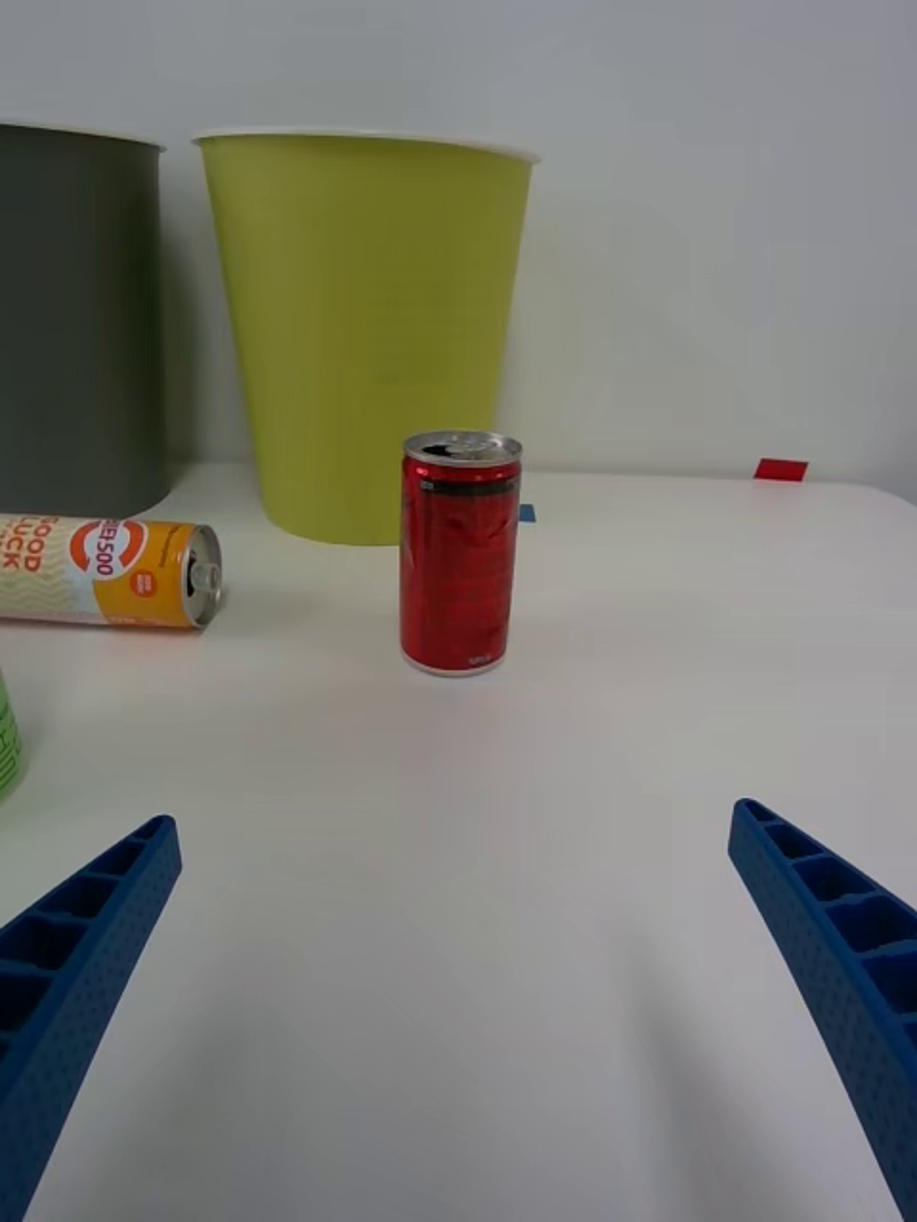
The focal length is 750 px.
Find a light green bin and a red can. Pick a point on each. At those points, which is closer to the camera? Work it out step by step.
Light green bin: at (354, 298), depth ≈ 41.4 cm
Red can: at (459, 510), depth ≈ 31.1 cm
Depths: 31.1 < 41.4
Closer to the camera: red can
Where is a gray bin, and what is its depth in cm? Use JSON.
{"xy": [81, 329], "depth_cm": 44.9}
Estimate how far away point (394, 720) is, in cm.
32.5
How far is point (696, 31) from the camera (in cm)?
50.4
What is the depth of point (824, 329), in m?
0.60
